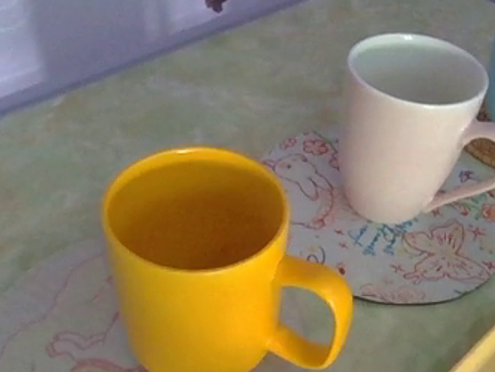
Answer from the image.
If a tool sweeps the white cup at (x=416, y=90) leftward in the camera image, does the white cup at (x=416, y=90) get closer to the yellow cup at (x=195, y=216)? yes
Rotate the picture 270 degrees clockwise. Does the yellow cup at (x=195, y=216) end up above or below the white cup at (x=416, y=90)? below
